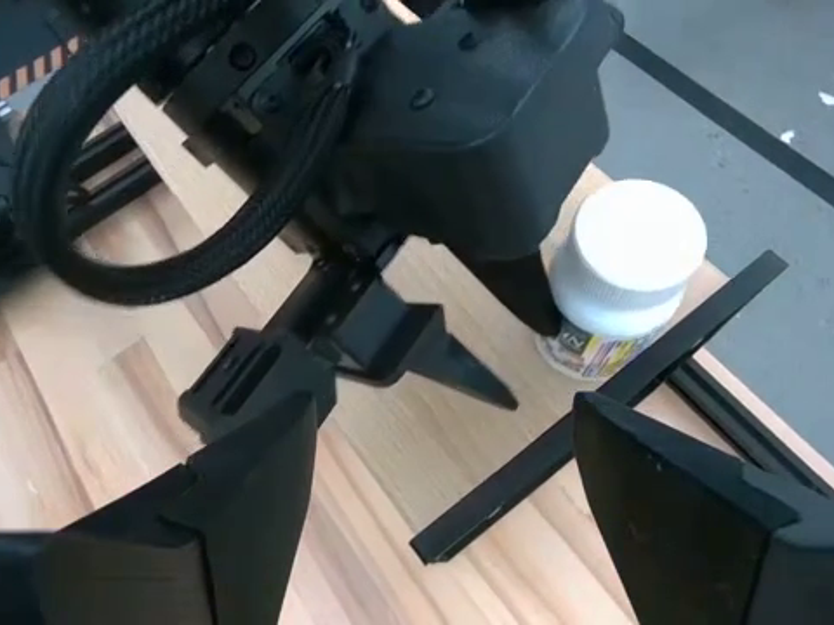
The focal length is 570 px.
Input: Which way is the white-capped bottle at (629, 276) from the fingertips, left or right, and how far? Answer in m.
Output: Right 0.068 metres
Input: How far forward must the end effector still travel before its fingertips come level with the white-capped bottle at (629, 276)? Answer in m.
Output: Around 0.088 metres
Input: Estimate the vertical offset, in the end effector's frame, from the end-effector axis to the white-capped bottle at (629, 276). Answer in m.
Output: Up 0.001 metres
